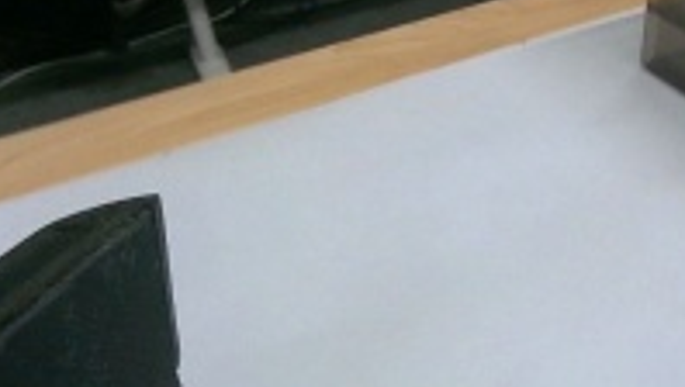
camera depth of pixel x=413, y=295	279 millimeters
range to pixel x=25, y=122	1771 millimeters
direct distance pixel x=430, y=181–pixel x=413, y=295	69 millimeters
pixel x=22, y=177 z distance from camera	413 millimeters
